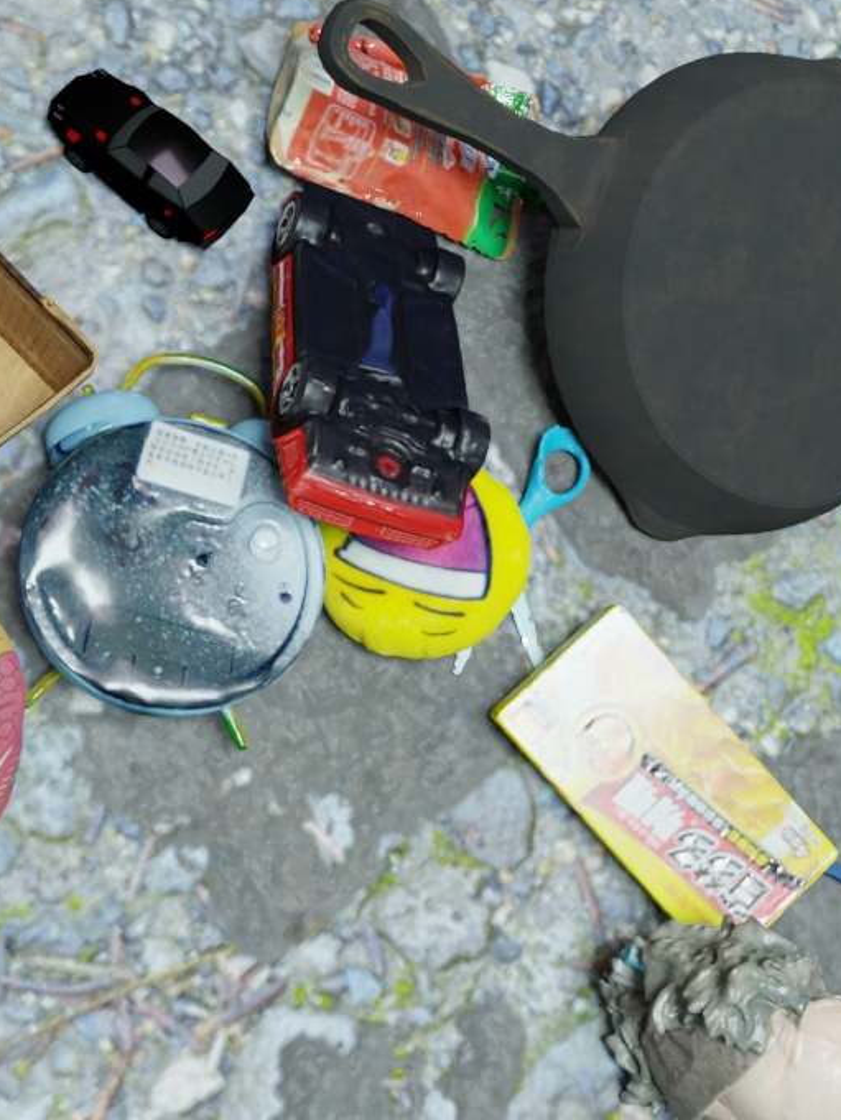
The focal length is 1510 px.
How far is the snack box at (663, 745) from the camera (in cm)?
66.8
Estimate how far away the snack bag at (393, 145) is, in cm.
70.7
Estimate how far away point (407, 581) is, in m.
0.625
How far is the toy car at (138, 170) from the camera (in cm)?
65.1
